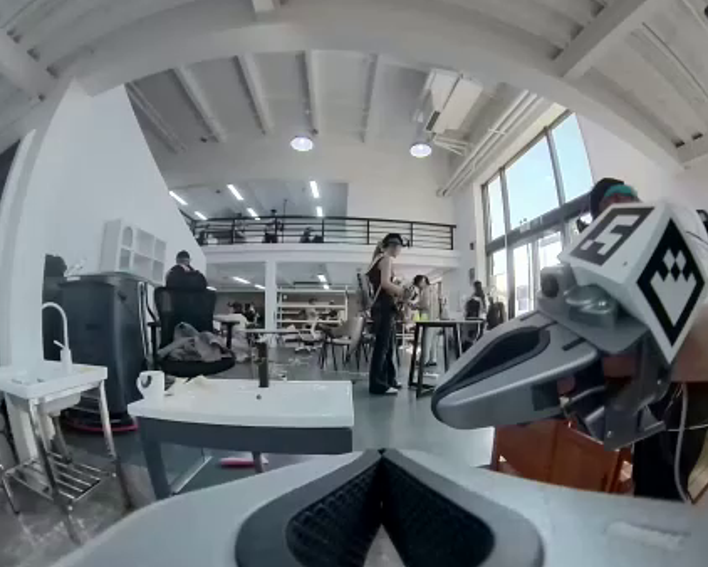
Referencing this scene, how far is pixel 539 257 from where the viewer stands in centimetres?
418.0

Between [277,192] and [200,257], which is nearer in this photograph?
[200,257]

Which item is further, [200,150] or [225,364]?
[200,150]

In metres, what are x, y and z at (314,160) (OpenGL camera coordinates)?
(-1.100, 3.370, -6.799)

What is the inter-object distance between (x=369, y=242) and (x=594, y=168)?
206.12 inches

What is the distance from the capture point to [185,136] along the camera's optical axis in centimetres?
634.9

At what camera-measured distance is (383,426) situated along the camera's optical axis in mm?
1746

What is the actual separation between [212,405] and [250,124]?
7.900 metres

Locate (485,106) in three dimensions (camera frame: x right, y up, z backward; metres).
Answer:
(2.819, 4.161, -4.888)

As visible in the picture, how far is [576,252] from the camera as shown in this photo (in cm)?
13.8

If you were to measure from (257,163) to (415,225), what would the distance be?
4644 millimetres

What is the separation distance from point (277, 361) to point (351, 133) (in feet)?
20.477

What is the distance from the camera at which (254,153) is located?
21.980 feet

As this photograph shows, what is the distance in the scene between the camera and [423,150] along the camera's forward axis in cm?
580.8

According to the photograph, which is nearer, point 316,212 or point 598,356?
point 598,356

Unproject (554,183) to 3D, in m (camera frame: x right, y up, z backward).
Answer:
(3.569, 1.994, -3.786)

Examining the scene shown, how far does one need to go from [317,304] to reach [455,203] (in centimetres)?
483.1

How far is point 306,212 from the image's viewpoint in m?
7.250

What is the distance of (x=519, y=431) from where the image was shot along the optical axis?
2.687 feet

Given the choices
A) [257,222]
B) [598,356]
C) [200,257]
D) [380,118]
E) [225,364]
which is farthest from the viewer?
[257,222]

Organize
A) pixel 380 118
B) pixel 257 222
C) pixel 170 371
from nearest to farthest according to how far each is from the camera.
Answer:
pixel 170 371 → pixel 380 118 → pixel 257 222

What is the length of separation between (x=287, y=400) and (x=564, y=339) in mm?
848

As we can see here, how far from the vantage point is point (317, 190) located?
7165mm
